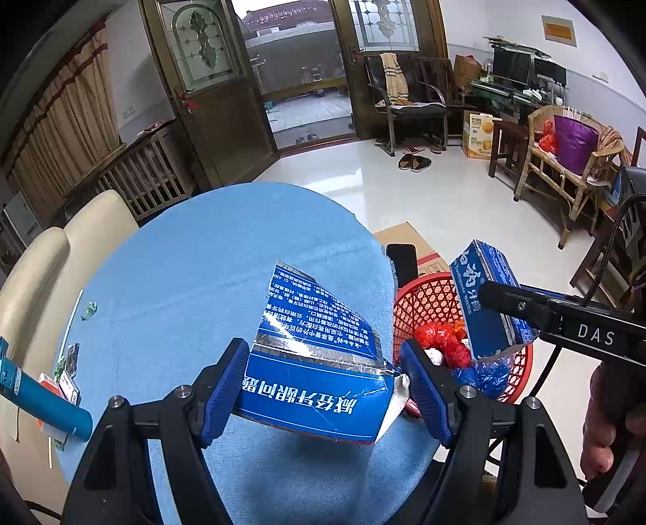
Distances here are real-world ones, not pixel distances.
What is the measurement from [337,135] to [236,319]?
2.806 meters

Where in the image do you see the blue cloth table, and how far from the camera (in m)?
(194, 274), 0.415 m

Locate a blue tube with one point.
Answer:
(45, 400)

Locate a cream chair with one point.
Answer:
[61, 250]

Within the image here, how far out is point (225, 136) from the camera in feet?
5.516

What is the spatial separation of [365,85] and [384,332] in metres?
2.530

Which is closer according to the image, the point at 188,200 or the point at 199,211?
the point at 199,211

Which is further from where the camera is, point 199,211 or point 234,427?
point 199,211

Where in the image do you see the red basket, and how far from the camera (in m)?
(428,298), 0.389 m

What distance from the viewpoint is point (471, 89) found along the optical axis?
1.557 metres

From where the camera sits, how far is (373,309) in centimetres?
29.4

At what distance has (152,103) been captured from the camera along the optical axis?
5.222 ft

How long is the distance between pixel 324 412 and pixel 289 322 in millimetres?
45

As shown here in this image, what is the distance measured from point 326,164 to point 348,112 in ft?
3.285

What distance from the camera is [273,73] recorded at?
1.835 meters

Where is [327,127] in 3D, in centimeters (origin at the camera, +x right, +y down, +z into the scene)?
(6.8, -177.4, 255.6)

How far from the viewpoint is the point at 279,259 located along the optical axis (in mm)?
391

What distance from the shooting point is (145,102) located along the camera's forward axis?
5.093 feet

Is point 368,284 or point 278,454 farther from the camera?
point 368,284

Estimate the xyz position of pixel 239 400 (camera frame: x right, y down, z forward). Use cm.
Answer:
(-3.6, 5.4, 9.4)

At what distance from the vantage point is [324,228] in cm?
42.0
